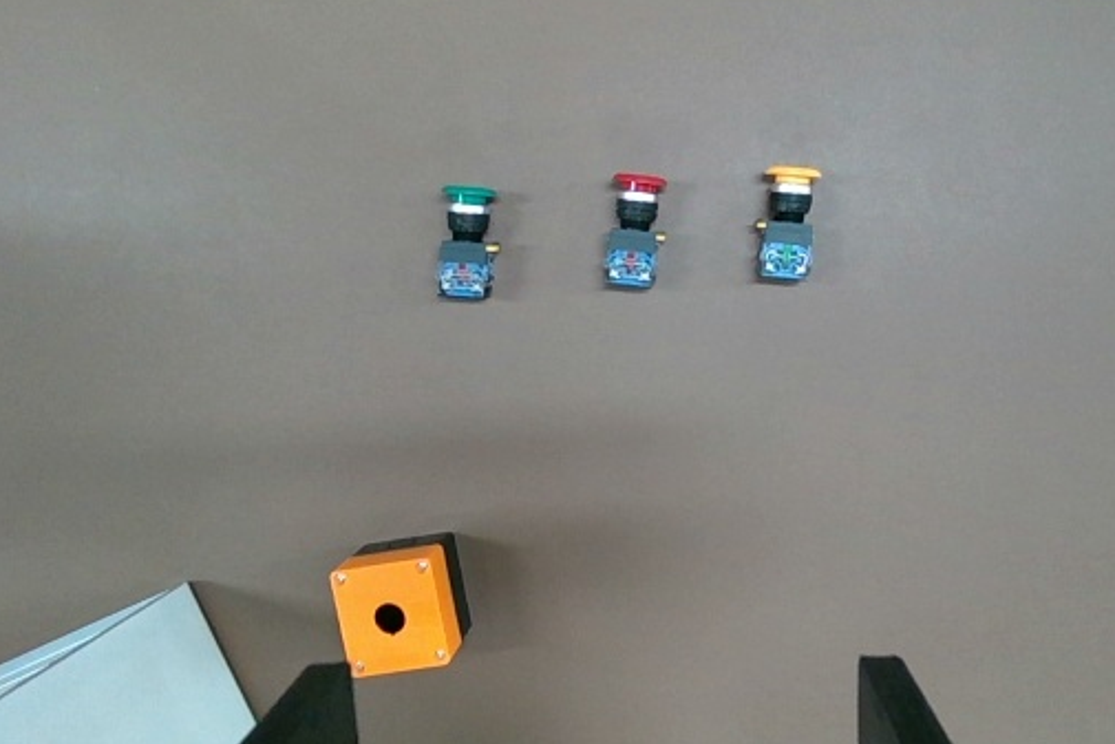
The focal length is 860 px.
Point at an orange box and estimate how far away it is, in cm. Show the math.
Position in the image: (400, 592)
Edge pixels: (339, 616), (465, 595)
Size in pixels = sqrt((465 - 339)^2 + (616 - 595)^2) = 128 px
Physical size: about 8.8 cm
Distance from the camera = focal length * physical size / size in pixels = 860 * 8.8 / 128 = 59.1 cm
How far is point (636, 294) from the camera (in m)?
0.62
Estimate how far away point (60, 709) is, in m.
0.49
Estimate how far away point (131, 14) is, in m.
0.61
